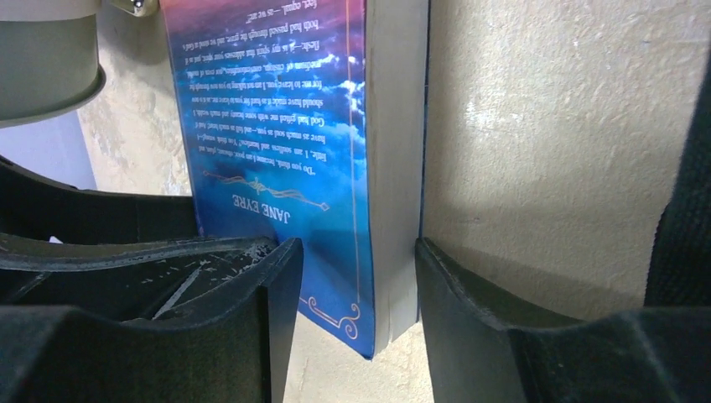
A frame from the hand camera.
Tell me the distance from the viewpoint to pixel column 311, row 346. (in centimetres)
=> 22.7 centimeters
Along the viewing direction, how far away is pixel column 39, row 232, in centimetres?
=> 19.0 centimeters
distance camera pixel column 600, row 183
(in centimetres)
=> 10.6 centimeters
